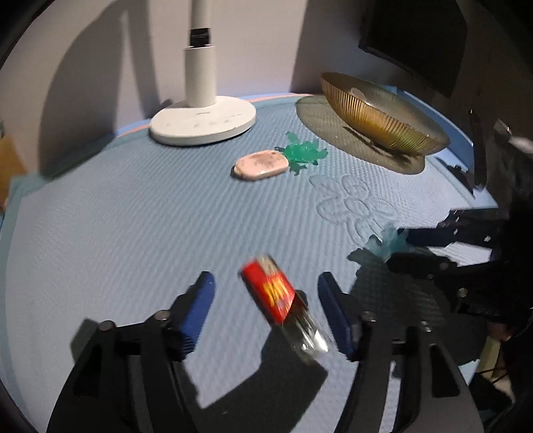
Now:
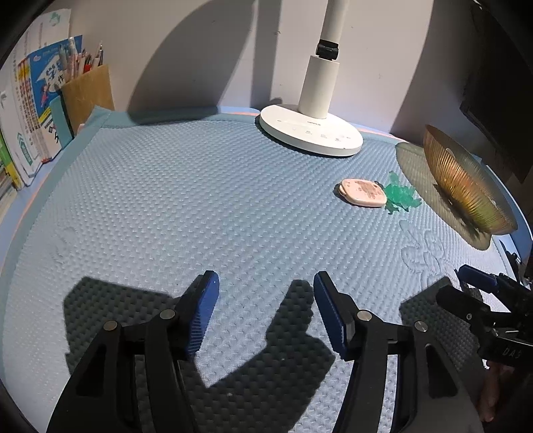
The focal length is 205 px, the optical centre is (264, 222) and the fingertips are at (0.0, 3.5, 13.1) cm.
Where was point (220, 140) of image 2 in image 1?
[121, 165]
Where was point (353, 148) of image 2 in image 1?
[245, 123]
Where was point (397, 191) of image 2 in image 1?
[298, 150]
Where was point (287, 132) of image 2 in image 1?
[177, 133]
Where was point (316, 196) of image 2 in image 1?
[215, 186]
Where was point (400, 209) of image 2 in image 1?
[308, 165]
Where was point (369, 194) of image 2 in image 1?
[267, 164]
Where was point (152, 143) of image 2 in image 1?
[66, 194]
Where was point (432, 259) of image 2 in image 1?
[356, 203]
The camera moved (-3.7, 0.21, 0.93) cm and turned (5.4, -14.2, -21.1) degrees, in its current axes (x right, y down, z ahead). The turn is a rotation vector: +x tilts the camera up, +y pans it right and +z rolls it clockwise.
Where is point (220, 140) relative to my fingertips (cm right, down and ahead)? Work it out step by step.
Same point in image 1: (121, 165)
Lens distortion: too large to triangulate
Estimated depth ≈ 22.6 cm
Right of the camera ≈ -5.3 cm
Down from the camera ≈ -9.7 cm
Offset = (right, down, depth) − fingertips = (-5.3, -9.7, 22.6) − (0.0, 3.5, 13.1) = (-5.3, -13.2, 9.5) cm
Is that point where the fingertips would close? no
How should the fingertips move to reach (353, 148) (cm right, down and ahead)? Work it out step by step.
Same point in image 1: (245, 123)
Lens distortion: too large to triangulate
Estimated depth ≈ 23.5 cm
Right of the camera ≈ 11.5 cm
Down from the camera ≈ -9.6 cm
Offset = (right, down, depth) − fingertips = (11.5, -9.6, 23.5) − (0.0, 3.5, 13.1) = (11.5, -13.1, 10.4) cm
Is that point where the fingertips would close? no
